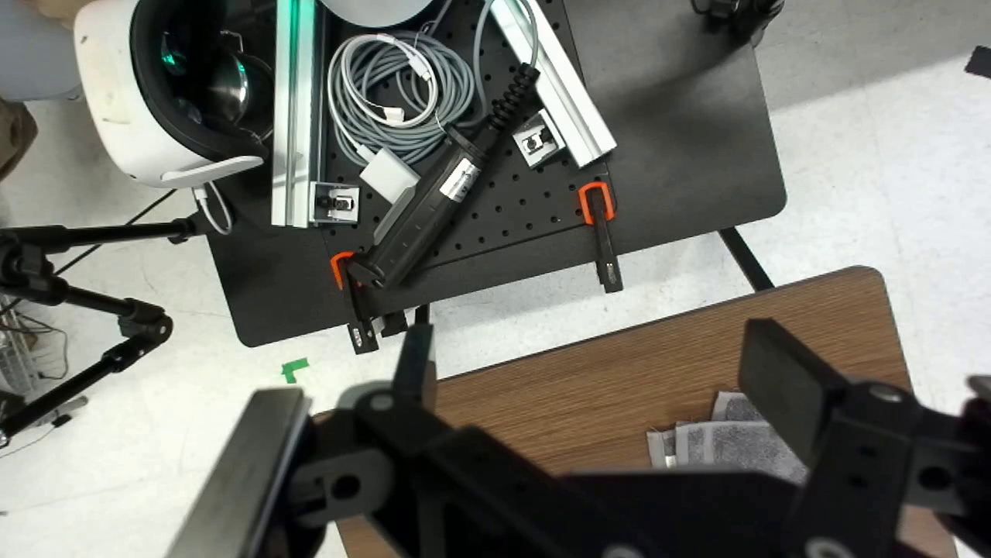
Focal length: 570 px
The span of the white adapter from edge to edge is 4.5 cm.
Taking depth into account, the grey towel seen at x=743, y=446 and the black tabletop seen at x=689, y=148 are 30.8 cm apart.
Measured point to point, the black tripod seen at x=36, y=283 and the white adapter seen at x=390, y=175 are 31.5 cm apart.
